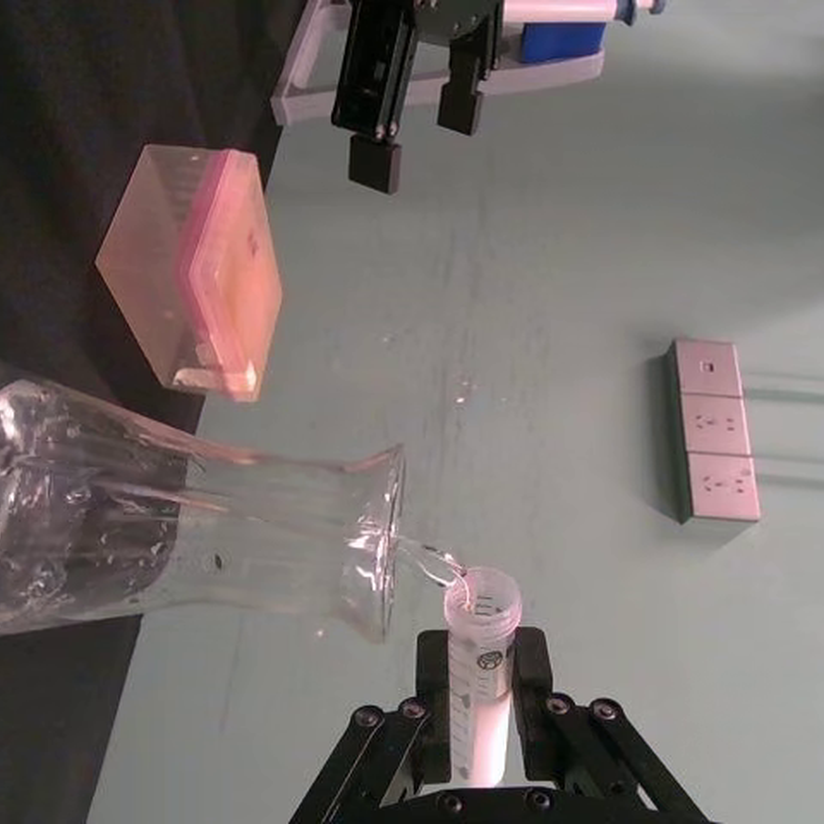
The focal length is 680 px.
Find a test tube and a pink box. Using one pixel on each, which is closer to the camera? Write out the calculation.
Test tube: pixel (481, 608), depth ≈ 15.2 cm
Pink box: pixel (187, 266), depth ≈ 29.7 cm
Depths: 15.2 < 29.7
Closer to the camera: test tube
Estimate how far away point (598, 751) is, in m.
0.122
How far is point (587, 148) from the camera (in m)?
1.122
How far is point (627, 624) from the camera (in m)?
0.774
